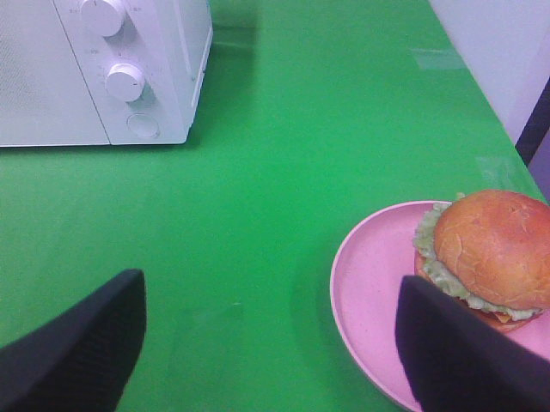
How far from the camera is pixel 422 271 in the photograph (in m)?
0.363

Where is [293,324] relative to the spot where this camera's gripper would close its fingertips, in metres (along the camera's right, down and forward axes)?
(0.015, 0.085, 0.253)

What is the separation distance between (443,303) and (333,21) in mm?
715

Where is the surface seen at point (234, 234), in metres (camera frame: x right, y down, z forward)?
(-0.042, 0.045, 0.439)

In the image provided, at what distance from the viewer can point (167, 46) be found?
0.435 metres

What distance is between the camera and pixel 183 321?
377 millimetres

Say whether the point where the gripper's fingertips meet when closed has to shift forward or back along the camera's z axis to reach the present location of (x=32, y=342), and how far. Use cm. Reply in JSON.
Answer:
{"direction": "back", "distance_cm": 4.4}

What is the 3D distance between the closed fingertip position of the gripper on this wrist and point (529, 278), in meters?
0.246

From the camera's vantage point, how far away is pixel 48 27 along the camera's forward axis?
1.354 feet

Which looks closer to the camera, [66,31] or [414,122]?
[66,31]

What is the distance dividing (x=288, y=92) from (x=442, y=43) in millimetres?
274

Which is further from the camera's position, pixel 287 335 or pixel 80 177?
pixel 80 177

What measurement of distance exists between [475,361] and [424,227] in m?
0.300

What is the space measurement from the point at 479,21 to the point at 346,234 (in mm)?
389

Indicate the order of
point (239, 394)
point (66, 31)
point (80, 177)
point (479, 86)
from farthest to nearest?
point (479, 86) → point (80, 177) → point (66, 31) → point (239, 394)

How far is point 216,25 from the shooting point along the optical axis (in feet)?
2.423

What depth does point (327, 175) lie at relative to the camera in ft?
1.620

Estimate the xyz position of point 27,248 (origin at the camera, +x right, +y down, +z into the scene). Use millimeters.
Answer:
(-248, 58, 434)

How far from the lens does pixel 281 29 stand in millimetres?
725

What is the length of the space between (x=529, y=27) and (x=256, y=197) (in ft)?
1.212

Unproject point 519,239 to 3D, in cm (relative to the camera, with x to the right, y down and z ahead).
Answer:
(17.0, 3.4, 30.2)

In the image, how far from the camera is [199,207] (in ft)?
1.526

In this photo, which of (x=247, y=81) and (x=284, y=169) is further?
(x=247, y=81)

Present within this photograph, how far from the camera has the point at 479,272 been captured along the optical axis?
307 mm

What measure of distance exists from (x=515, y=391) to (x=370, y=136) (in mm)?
482

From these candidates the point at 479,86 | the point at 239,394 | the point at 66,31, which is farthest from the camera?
the point at 479,86

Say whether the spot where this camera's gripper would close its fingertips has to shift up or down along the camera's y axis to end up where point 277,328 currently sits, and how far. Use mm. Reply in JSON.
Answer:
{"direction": "down", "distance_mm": 87}
